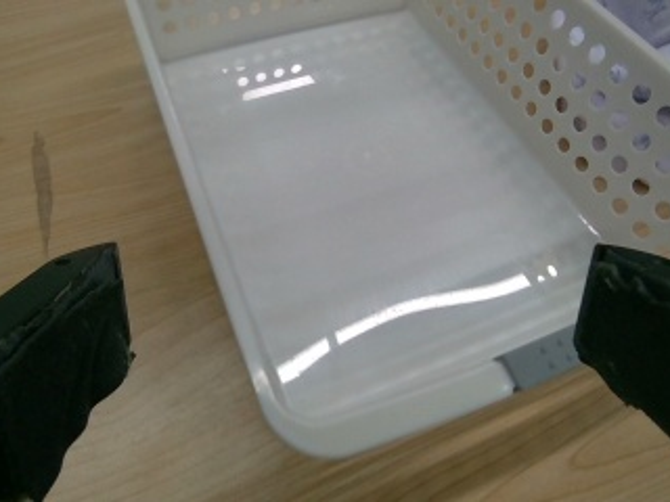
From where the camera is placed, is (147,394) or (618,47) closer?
(147,394)

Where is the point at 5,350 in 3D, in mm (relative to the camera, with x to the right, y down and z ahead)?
(-42, 13, 55)

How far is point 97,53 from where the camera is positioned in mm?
307

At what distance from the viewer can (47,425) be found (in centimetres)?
6.2

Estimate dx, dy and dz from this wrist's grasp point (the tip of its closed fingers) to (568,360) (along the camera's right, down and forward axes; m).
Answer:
(0.063, 0.029, 0.019)

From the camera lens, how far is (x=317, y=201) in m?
0.252

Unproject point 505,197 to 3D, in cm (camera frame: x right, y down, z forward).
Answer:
(9.6, -3.0, 26.3)

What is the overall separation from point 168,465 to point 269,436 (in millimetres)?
42

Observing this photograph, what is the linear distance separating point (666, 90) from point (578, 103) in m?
0.043

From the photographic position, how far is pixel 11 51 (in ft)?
0.989

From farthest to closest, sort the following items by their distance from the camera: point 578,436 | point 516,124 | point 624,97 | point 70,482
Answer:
point 516,124 > point 624,97 > point 578,436 > point 70,482

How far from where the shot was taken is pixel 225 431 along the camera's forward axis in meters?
0.189

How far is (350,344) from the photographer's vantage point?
0.212m

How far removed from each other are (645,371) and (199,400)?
0.548 ft

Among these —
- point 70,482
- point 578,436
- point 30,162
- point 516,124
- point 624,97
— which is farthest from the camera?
point 516,124

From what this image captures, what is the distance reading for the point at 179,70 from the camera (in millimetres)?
300

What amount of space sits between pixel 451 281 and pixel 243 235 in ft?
0.358

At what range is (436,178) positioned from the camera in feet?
0.876

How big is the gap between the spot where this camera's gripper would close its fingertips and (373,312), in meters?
0.114

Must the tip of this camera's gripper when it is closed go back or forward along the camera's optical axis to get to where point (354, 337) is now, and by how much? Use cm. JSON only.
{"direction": "forward", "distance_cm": 10.2}

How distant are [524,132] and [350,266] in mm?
141

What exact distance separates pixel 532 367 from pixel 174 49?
11.43 inches

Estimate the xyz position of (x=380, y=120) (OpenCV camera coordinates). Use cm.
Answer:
(2.8, -8.2, 28.8)

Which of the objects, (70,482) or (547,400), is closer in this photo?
(70,482)

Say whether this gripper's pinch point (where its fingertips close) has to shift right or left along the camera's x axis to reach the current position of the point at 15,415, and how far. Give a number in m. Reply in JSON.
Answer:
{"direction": "left", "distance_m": 0.044}

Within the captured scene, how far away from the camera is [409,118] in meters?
0.291
